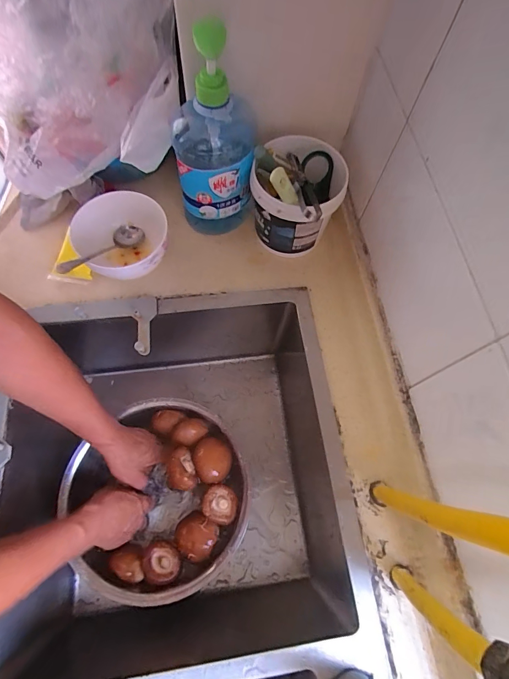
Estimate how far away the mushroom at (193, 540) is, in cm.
52.0
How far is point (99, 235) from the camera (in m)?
0.468
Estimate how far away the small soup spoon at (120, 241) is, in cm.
48.1
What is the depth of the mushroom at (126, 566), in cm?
49.5
